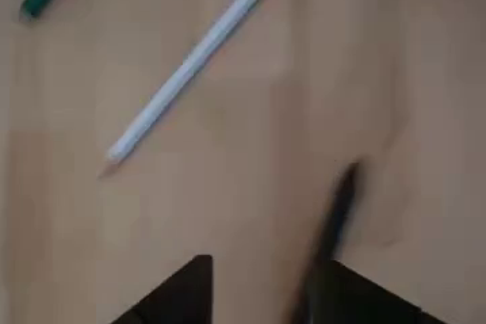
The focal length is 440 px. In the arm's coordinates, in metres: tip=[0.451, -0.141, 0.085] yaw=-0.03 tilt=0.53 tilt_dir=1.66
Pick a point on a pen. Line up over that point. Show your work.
Pen: pixel (335, 218)
Where the gripper would land: (267, 282)
Offset right in the picture ~ 0.030 m
Offset up in the picture ~ 0.027 m
Picture right, in the arm's axes = (cos(yaw), sin(yaw)) = (cos(-0.03), sin(-0.03)) = (1.000, -0.030)
Picture up, in the arm's axes = (-sin(yaw), cos(yaw)) = (0.030, 1.000)
Move = offset right * picture right + offset up * picture up = 0.030 * (1.000, -0.030) + 0.027 * (0.030, 1.000) = (0.031, 0.026) m
Goal = tip + move = (0.451, -0.141) + (0.031, 0.026) = (0.482, -0.115) m
Length of the move = sqrt(0.031**2 + 0.026**2) = 0.040 m
Lined up already (within 0.02 m)? 0.040 >= 0.02, so no
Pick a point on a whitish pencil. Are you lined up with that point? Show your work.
Whitish pencil: pixel (198, 57)
Where the gripper would land: (267, 282)
Offset right in the picture ~ -0.029 m
Offset up in the picture ~ 0.101 m
Picture right, in the arm's axes = (cos(yaw), sin(yaw)) = (cos(-0.03), sin(-0.03)) = (1.000, -0.030)
Picture up, in the arm's axes = (-sin(yaw), cos(yaw)) = (0.030, 1.000)
Move = offset right * picture right + offset up * picture up = -0.029 * (1.000, -0.030) + 0.101 * (0.030, 1.000) = (-0.026, 0.102) m
Goal = tip + move = (0.451, -0.141) + (-0.026, 0.102) = (0.425, -0.039) m
Length of the move = sqrt((-0.026)**2 + 0.102**2) = 0.105 m
Lined up (within 0.02 m)? 0.105 >= 0.02, so no
